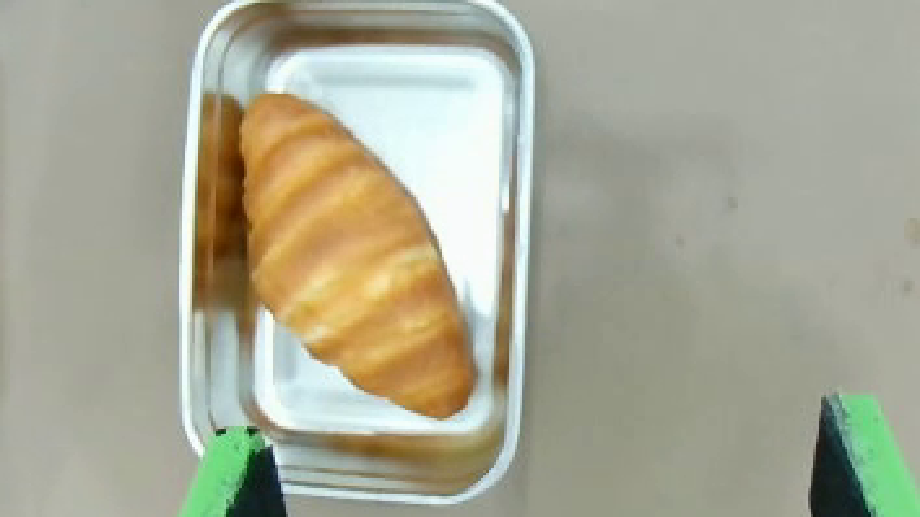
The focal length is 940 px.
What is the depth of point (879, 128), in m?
0.379
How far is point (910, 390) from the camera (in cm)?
37.9
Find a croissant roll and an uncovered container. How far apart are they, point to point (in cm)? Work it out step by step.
Croissant roll: pixel (341, 250), depth: about 34.7 cm
Uncovered container: pixel (422, 68), depth: about 38.4 cm
Offset in the image plane: about 7.8 cm
Depth offset = 38.4 - 34.7 = 3.7 cm
Distance = sqrt(offset in the image plane^2 + depth offset^2) = sqrt(7.8^2 + 3.7^2) = 8.6 cm
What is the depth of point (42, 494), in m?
0.398
